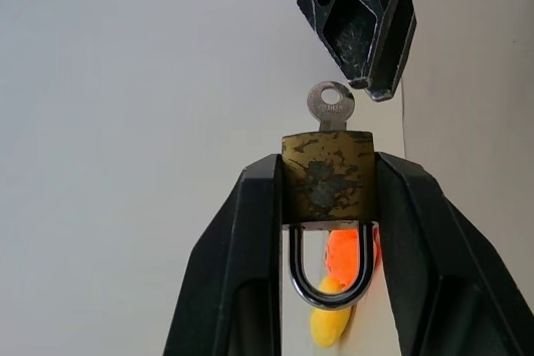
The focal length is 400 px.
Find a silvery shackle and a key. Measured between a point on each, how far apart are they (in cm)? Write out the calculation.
Silvery shackle: pixel (330, 271), depth ≈ 44.1 cm
Key: pixel (332, 106), depth ≈ 10.0 cm
Gap across the image ≈ 15.2 cm
Depth gap = 44.1 - 10.0 = 34.1 cm
Distance = sqrt(gap across the image^2 + depth gap^2) = sqrt(15.2^2 + 34.1^2) = 37.3 cm
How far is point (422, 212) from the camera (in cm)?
7.1
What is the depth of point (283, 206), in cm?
9.2
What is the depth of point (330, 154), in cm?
9.1
